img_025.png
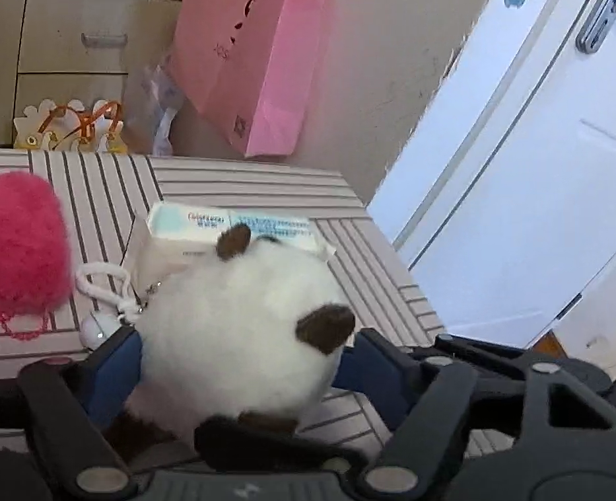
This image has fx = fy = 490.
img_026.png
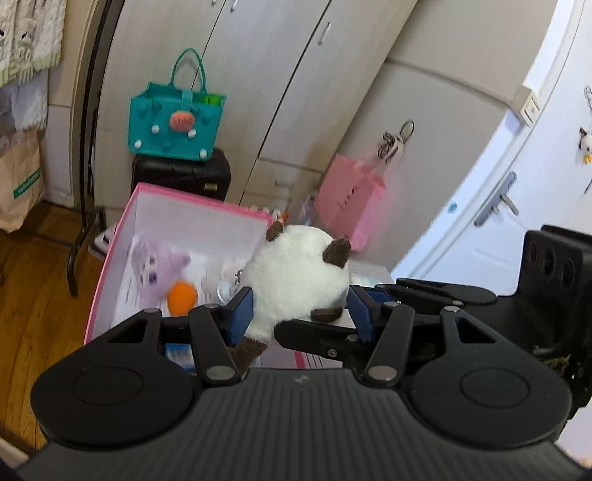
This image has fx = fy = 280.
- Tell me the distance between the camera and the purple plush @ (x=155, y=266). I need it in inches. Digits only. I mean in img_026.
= 12.0
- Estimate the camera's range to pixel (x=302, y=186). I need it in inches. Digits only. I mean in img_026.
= 52.9
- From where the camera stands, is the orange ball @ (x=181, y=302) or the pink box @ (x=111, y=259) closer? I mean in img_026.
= pink box
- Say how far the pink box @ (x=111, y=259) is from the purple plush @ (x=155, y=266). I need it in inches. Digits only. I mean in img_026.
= 2.7
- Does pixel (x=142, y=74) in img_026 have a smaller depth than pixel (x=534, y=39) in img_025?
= nope
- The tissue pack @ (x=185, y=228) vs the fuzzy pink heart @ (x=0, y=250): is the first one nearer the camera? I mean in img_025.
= nope
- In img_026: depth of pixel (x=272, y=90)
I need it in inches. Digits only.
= 38.0
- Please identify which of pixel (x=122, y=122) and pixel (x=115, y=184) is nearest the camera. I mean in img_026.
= pixel (x=122, y=122)
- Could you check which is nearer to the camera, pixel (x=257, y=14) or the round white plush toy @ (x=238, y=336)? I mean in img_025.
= round white plush toy @ (x=238, y=336)
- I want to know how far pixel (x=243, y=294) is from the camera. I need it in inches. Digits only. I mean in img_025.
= 5.6
